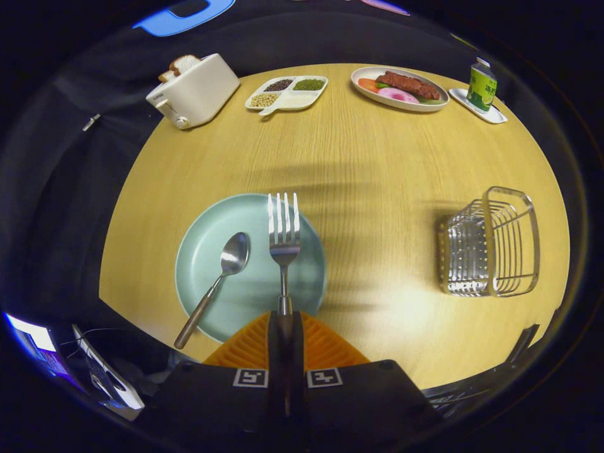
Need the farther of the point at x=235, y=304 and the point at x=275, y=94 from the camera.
the point at x=275, y=94
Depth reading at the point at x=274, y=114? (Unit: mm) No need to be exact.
340mm
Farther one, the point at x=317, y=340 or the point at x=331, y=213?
the point at x=331, y=213
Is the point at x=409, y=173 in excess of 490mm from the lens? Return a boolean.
false
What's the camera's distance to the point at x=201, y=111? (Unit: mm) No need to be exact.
350mm
